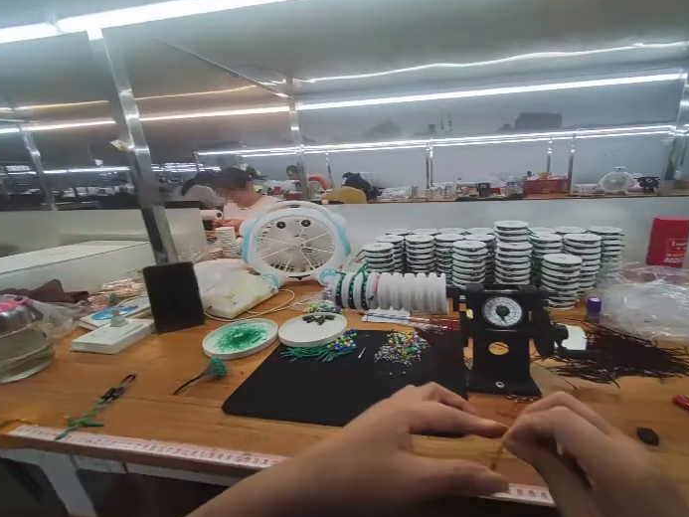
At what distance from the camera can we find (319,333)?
603mm

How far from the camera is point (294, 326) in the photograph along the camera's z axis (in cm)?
64.1

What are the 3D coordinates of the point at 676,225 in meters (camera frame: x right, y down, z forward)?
(0.747, -0.094, 0.594)

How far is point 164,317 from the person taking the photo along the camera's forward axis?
690 millimetres

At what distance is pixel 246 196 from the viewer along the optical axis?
5.757 ft

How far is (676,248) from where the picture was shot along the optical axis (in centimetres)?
62.3

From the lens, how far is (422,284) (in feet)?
1.827

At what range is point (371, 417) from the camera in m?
0.230

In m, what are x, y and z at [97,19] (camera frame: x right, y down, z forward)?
(-0.346, -0.447, 0.429)

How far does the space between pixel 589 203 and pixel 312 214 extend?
2.499 feet

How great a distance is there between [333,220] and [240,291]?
301 mm

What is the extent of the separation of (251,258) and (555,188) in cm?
303.9

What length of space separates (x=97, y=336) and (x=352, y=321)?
460 mm

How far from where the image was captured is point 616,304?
0.498m

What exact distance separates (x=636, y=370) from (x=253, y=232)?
80.4 centimetres

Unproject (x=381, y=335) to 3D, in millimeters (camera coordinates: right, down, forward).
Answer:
(68, 174, 574)

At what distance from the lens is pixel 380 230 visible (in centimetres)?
83.1
